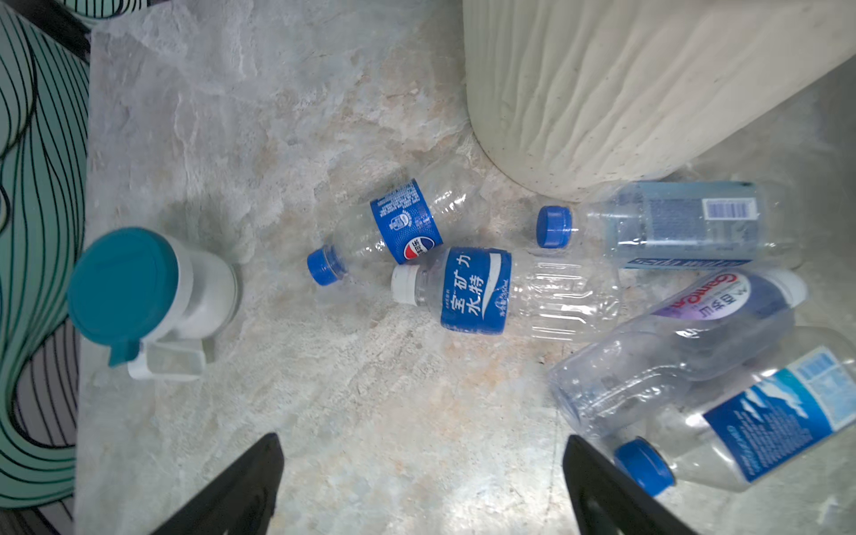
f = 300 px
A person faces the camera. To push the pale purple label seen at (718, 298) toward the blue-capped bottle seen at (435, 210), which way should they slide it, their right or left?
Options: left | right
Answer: right
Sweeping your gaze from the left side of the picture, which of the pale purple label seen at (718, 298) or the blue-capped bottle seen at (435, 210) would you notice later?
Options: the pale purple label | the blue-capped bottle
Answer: the pale purple label
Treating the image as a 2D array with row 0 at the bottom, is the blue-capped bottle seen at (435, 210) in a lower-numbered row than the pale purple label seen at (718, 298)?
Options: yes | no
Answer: no
